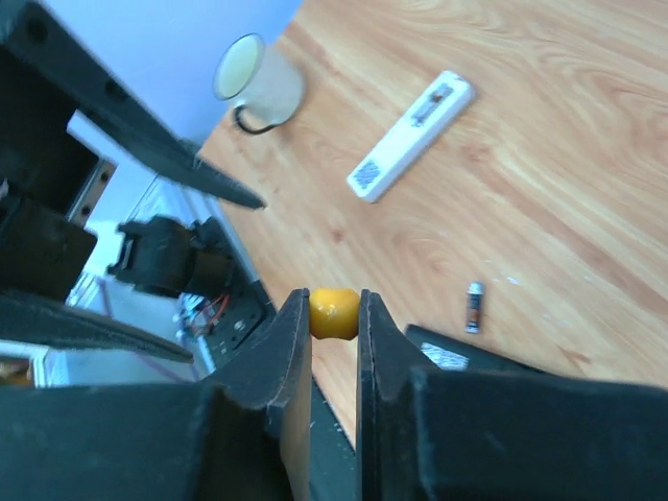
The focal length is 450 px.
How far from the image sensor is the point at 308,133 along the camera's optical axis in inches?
22.67

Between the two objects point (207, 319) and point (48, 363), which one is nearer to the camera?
point (207, 319)

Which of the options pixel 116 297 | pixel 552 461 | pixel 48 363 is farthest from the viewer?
pixel 48 363

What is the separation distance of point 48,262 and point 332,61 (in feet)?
1.551

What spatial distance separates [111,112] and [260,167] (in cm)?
44.2

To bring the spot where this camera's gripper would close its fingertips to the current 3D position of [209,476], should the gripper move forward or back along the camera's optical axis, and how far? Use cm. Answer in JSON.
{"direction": "back", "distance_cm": 11.2}

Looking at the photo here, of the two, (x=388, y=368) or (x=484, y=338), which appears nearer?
(x=388, y=368)

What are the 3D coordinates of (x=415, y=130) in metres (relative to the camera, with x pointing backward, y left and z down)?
(-0.444, -0.081, -0.119)

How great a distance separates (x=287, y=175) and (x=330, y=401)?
0.286 m

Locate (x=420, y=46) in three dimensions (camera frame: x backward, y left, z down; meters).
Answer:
(-0.494, -0.096, -0.227)

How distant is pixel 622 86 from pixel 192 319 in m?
0.539

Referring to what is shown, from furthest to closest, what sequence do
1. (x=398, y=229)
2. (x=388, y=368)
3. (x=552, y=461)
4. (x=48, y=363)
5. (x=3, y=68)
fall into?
(x=48, y=363) > (x=398, y=229) > (x=3, y=68) > (x=388, y=368) > (x=552, y=461)

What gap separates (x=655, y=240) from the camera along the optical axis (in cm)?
31.2

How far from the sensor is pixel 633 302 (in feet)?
1.021

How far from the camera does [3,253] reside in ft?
0.609

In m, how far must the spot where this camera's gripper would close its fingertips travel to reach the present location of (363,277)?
0.316

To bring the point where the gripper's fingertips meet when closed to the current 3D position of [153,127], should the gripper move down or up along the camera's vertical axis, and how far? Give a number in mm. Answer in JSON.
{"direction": "up", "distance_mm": 70}

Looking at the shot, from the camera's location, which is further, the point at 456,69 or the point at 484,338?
the point at 456,69

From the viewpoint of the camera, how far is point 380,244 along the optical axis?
46.1 cm

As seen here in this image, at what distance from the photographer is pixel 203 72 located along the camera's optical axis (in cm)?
71.4

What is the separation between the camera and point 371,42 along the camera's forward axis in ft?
1.788

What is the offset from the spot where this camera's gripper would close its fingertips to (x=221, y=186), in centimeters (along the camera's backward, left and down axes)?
(-5.8, 4.5, -4.7)

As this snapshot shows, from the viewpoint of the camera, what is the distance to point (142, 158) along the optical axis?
20.5cm

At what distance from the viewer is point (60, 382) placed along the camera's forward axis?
832mm

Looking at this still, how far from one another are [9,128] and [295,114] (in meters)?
0.457

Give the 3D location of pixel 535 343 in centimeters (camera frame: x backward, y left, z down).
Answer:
(-34.5, -15.6, 7.2)

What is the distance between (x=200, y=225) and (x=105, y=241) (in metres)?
0.182
